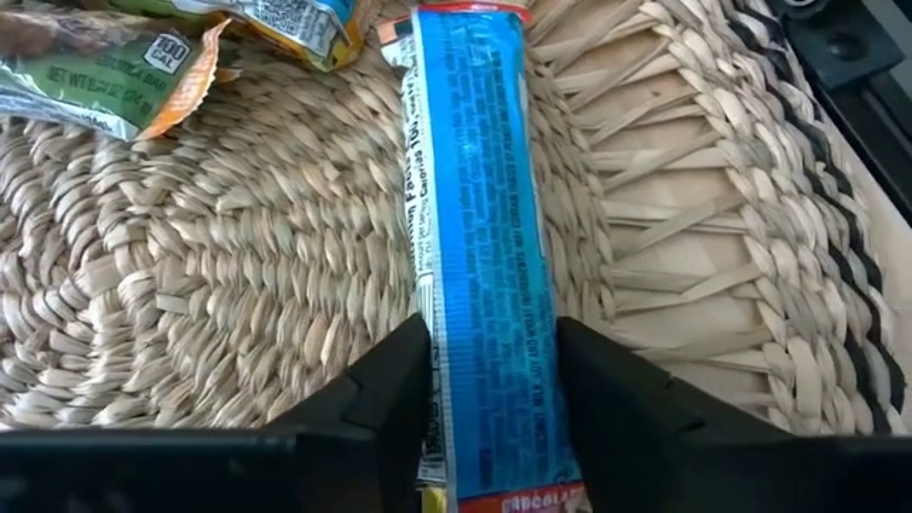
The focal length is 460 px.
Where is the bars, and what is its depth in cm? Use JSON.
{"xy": [478, 271], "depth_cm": 9.6}
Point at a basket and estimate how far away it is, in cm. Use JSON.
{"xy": [215, 287], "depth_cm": 11.8}
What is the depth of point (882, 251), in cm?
11.5
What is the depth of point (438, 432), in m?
0.092
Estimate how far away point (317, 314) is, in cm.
11.6
